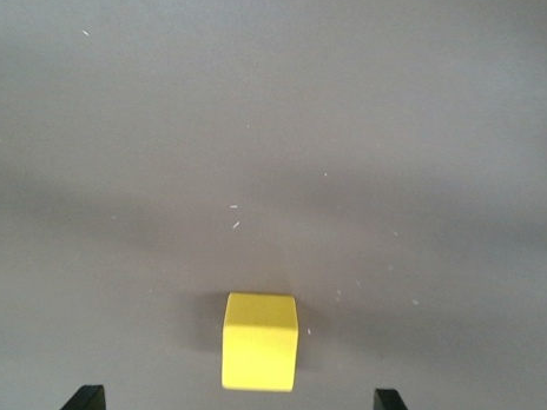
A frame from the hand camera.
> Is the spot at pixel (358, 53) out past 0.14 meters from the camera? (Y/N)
Y
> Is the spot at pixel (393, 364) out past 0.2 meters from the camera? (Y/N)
Y
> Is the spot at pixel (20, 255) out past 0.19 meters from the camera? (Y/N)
Y
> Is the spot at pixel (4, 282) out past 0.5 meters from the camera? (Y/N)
N
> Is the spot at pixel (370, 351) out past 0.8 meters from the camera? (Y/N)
N
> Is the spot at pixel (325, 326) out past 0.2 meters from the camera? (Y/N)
Y
